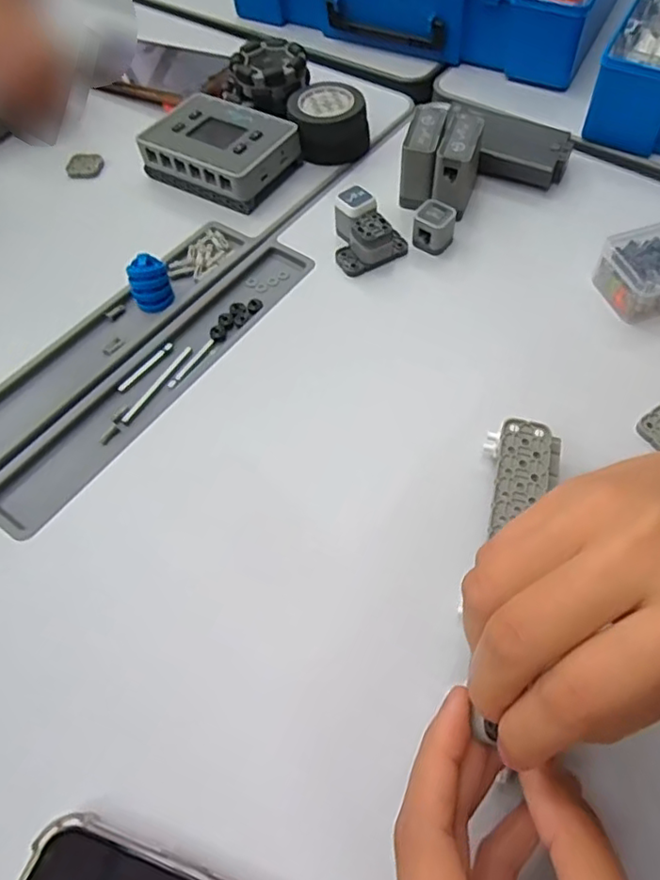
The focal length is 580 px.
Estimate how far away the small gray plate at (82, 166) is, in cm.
46.7
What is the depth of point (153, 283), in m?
0.372
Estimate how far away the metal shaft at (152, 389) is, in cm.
35.3
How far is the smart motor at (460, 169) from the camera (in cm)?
42.6
